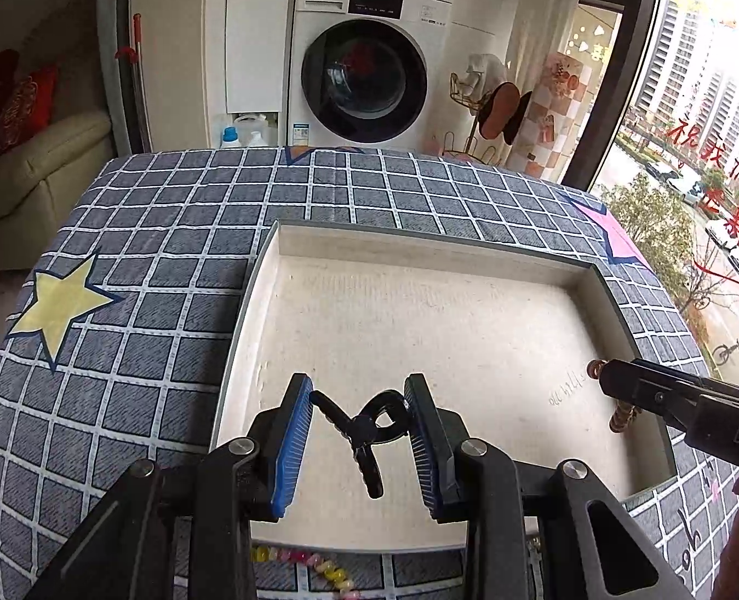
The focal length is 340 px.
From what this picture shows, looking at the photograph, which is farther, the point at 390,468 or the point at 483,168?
the point at 483,168

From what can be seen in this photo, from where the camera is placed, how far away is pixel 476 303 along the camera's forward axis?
25.7cm

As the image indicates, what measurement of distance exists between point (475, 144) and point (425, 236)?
1253 millimetres

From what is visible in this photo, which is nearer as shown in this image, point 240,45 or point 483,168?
point 483,168

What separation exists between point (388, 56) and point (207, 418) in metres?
1.211

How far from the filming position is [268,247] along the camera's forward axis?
0.750ft

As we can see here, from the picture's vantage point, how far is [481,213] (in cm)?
35.8

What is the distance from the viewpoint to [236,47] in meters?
0.961

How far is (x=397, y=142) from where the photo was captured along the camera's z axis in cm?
135.0

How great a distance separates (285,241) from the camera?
0.252 meters

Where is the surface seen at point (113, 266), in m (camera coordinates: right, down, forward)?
(-0.223, -0.029, 0.232)

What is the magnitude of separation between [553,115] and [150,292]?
3.668 ft

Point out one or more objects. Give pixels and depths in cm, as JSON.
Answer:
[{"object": "black hair clip", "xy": [364, 429], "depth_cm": 10.4}, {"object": "checked cloth", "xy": [136, 273], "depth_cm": 23.0}, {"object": "white washing machine", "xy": [366, 76], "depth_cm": 103.5}]

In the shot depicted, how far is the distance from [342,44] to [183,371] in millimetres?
1236

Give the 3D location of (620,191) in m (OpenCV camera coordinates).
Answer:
(2.752, -1.171, 2.805)

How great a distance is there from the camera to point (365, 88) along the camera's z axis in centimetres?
107.2

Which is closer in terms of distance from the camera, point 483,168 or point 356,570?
point 356,570

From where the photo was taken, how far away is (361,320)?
0.757 ft
